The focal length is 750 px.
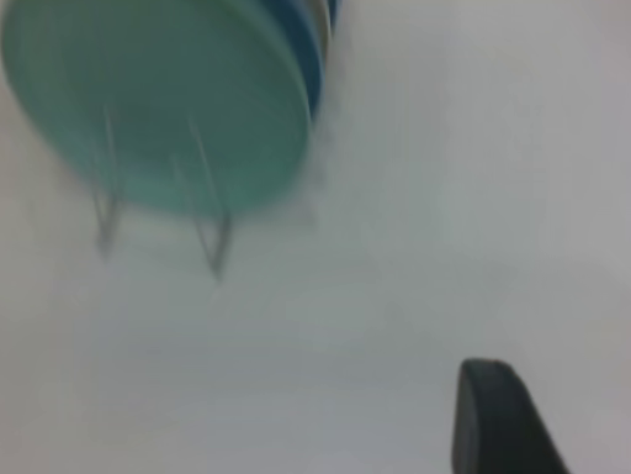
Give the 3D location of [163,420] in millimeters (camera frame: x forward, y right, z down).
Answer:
(461, -94, 113)

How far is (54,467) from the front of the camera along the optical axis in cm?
44.3

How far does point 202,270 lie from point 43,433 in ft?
0.478

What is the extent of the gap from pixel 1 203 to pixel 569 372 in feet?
1.351

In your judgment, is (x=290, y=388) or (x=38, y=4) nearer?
(x=38, y=4)

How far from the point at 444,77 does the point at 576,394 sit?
284 millimetres

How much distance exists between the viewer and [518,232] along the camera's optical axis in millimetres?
548

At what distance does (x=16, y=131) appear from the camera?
58.4cm

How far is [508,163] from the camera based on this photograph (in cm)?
58.4

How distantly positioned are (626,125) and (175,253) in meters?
0.369

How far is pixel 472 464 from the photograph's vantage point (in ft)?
0.356

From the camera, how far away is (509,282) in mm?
524

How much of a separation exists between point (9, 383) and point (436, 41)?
44.0cm

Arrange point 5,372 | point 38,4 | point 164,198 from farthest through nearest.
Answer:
point 164,198 > point 5,372 > point 38,4

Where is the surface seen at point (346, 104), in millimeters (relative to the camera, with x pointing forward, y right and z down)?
(614, 26, -109)

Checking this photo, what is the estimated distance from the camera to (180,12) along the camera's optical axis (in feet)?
1.335

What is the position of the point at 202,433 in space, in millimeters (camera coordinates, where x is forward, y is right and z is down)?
(457, -69, 120)

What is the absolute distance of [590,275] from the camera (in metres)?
0.529

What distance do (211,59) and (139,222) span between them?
0.160m

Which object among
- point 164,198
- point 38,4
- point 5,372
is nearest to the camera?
point 38,4

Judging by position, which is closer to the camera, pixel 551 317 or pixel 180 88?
pixel 180 88

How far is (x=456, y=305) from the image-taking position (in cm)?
51.2

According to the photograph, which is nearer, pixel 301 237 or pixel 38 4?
pixel 38 4
